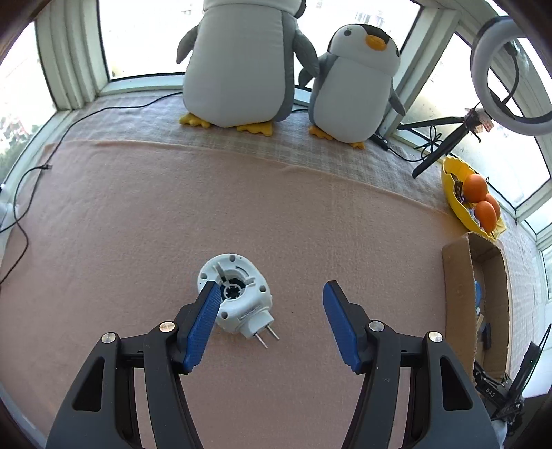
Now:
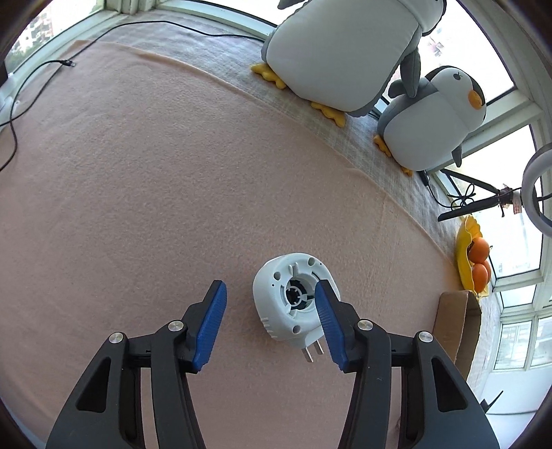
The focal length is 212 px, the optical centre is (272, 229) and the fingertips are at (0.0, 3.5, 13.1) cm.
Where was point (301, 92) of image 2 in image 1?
[224, 122]
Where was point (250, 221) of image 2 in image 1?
[196, 243]
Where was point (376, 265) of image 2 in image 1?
[335, 245]
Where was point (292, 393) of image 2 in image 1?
[276, 386]
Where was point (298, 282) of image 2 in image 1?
[235, 279]
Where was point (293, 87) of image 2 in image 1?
[216, 121]
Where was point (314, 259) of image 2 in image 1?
[234, 256]
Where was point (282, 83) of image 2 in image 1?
[206, 123]
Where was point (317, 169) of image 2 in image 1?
[248, 182]
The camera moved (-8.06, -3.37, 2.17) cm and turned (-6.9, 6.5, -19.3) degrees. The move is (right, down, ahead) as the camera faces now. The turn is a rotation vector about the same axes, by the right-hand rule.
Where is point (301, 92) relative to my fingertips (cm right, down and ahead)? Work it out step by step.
Same point in image 1: (224, 122)
Lens distortion: too large to triangulate
Estimated depth ≈ 23.5 cm
Right of the camera ≈ 3.9 cm
Down from the camera ≈ -18.0 cm
From the fingertips = (right, down, depth) − fingertips = (3.9, -18.0, 23.5) − (0.0, 3.5, 13.1) = (3.9, -21.5, 10.4) cm
If I closed now, would that point be between the fingertips? no
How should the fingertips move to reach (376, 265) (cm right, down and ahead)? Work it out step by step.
Same point in image 1: (335, 245)
Lens distortion: too large to triangulate
Estimated depth ≈ 22.6 cm
Right of the camera ≈ 12.2 cm
Down from the camera ≈ 4.2 cm
From the fingertips = (right, down, depth) − fingertips = (12.2, 4.2, 22.6) − (0.0, 3.5, 13.1) = (12.2, 0.7, 9.5) cm
If I closed now, would that point be between the fingertips? no
